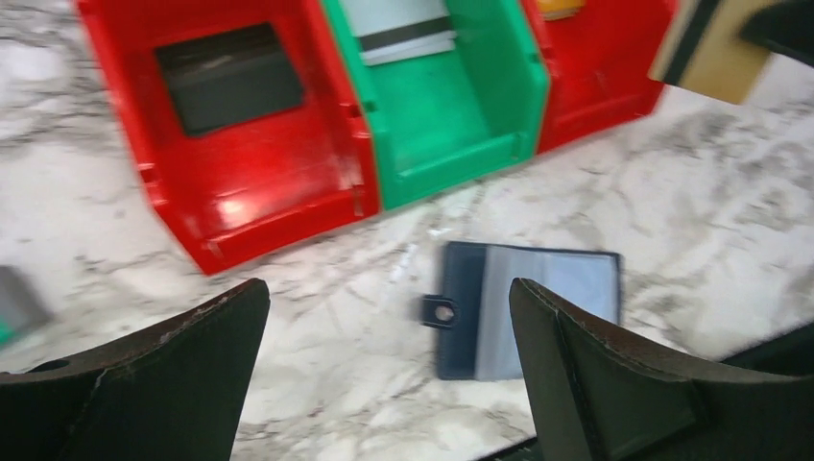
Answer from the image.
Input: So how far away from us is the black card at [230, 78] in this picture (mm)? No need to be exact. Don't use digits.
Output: two hundred ninety millimetres
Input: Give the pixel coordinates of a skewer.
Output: skewer not found
